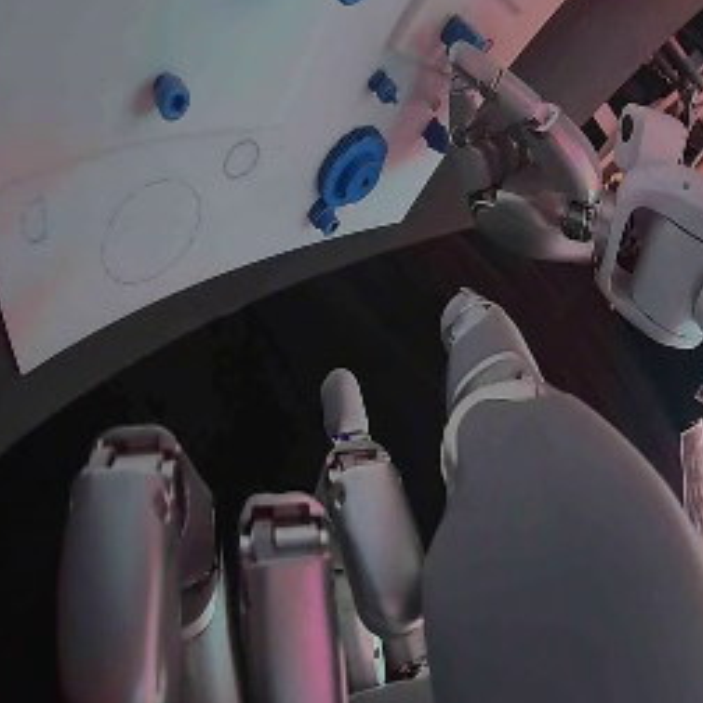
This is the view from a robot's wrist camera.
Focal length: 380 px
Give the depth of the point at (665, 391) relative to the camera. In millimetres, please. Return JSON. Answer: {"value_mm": 1885}
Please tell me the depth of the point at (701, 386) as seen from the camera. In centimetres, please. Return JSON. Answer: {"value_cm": 169.1}
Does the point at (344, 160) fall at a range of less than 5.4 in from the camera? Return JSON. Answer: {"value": false}
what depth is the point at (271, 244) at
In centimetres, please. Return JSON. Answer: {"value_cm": 31.1}
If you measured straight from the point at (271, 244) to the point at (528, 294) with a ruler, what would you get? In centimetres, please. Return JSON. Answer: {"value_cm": 144.6}
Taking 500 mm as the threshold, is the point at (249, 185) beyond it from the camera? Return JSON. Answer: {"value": false}
